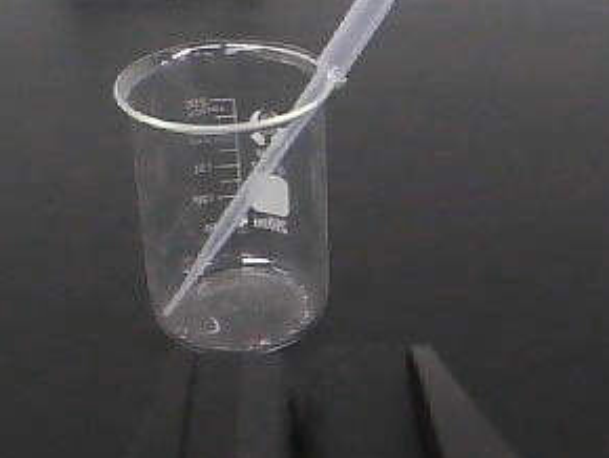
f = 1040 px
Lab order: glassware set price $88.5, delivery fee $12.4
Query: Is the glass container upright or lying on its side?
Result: Upright
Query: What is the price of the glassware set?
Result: The glassware set costs $88.5.
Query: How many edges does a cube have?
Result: 12 edges
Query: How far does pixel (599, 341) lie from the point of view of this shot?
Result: 15.0 in
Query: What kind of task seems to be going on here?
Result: Handling lab equipment with a gripper
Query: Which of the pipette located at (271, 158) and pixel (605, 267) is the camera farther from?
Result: Pixel (605, 267)
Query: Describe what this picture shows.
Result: A clear glass beaker with white markings stands on a dark surface with a translucent plastic pipette leaning inside it, and dark gripper fingers are visible at the bottom edge.
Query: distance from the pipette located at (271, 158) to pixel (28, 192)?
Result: 7.6 in
